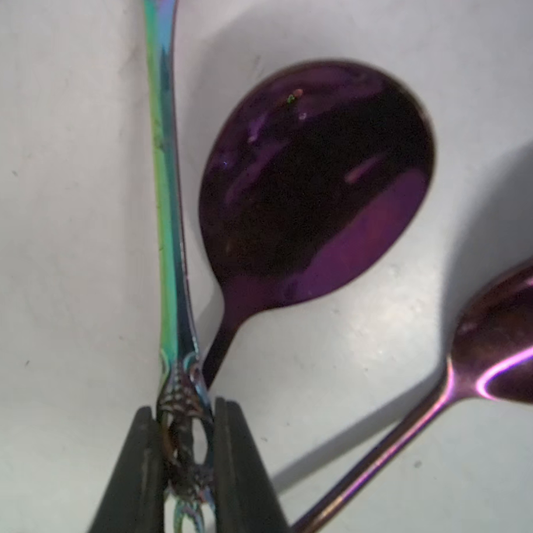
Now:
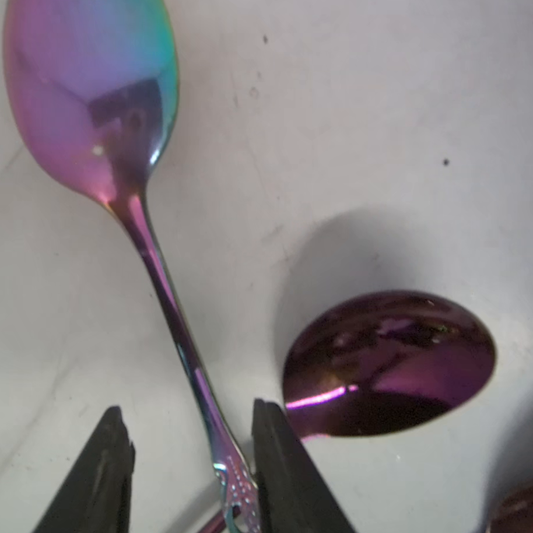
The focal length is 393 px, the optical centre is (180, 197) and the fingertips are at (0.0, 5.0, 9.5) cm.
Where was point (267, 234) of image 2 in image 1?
[122, 62]
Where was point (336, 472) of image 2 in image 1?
[270, 345]
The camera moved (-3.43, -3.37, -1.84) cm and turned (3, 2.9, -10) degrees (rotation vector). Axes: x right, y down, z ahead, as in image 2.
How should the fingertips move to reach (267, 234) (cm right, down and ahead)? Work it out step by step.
Match in image 1: (122, 62)
Lens distortion: small
Corrected for the turn = (122, 62) rotated by (-3, -2.9, 10) degrees = (125, 74)
Shift in y = 74 − 234 = -160 px
Pixels from centre = 74 − 197 = -123 px
Depth = (focal length × move down − pixels from centre × move ahead) / shift = (393 × (-3.37) − (-123) × (-1.84)) / (-160) = (-1324.41 − 226.32) / (-160) = -1550.73 / (-160) = 9.7 cm
Right of the camera = (x − centre x) × depth / focal length = (267 − 180) × 9.7 / 393 = 2.1 cm
Down from the camera = (y − centre y) × depth / focal length = (234 − 197) × 9.7 / 393 = 0.9 cm
From the fingertips = (right, down, depth) − fingertips = (2.1, 0.9, 9.7) − (0.0, 5.0, 9.5) = (2.1, -4.1, 0.2) cm
Would closing now pinch that exact spot? no
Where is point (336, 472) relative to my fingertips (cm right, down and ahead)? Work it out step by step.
Match in image 1: (270, 345)
Lens distortion: small
Corrected for the turn = (270, 345) rotated by (-3, -2.9, 10) degrees = (222, 379)
Shift in x = 222 − 336 = -114 px
Pixels from centre = 222 − 180 = 42 px
Depth = (focal length × move right − pixels from centre × move ahead) / shift = (393 × (-3.43) − 42 × (-1.84)) / (-114) = (-1347.99 − (-77.28)) / (-114) = -1270.71 / (-114) = 11.1 cm
Right of the camera ≈ 4.4 cm
Down from the camera ≈ 7.3 cm
From the fingertips = (right, down, depth) − fingertips = (4.4, 7.3, 11.1) − (0.0, 5.0, 9.5) = (4.4, 2.3, 1.6) cm
Would closing now pinch that exact spot? no
